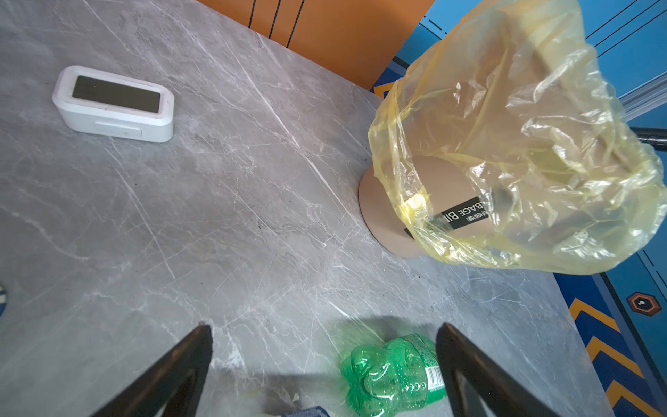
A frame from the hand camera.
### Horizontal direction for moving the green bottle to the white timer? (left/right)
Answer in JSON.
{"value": "left"}

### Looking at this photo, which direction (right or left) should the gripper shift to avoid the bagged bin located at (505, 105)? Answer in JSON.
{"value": "left"}

